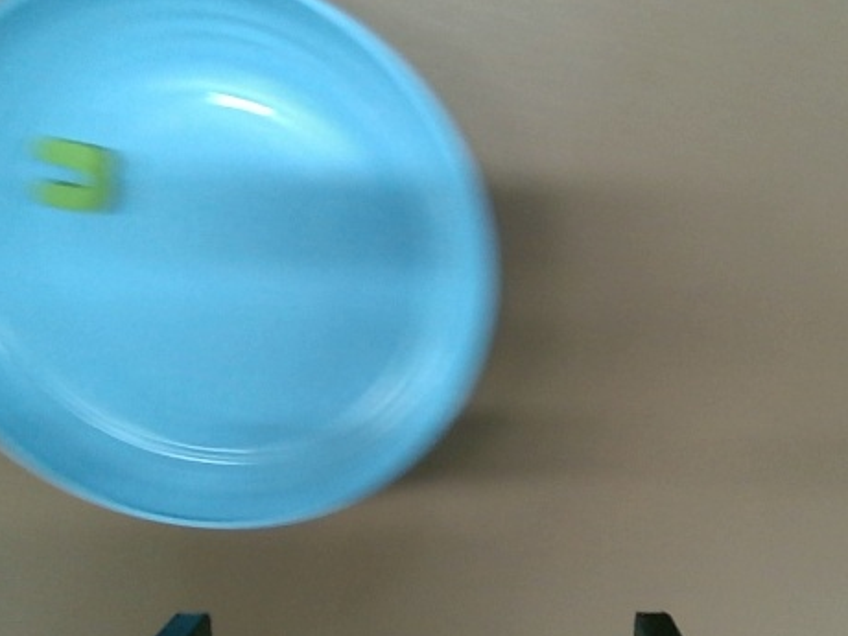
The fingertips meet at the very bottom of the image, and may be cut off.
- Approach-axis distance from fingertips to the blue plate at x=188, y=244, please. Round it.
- 10 centimeters
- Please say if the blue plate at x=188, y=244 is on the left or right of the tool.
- left
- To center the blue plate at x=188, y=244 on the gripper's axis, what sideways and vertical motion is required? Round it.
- left by 9 centimeters / up by 10 centimeters
